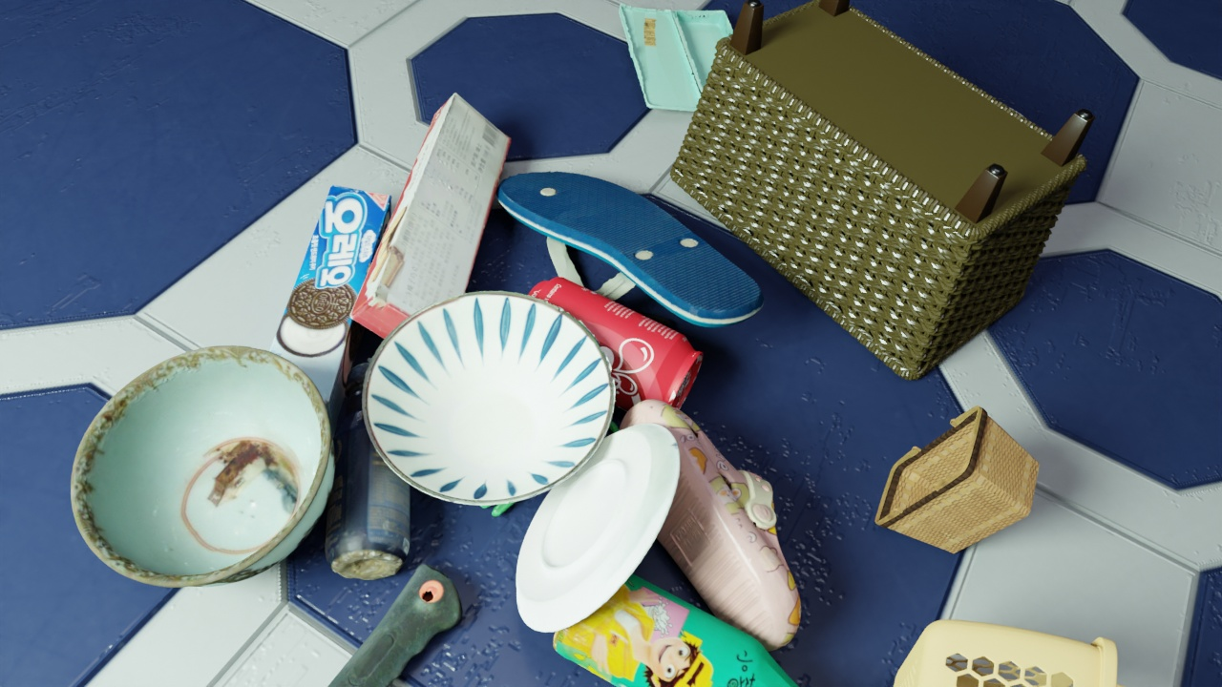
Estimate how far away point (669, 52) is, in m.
0.979
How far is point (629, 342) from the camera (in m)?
0.666
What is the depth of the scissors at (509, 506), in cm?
67.5
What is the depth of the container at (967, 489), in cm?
63.9
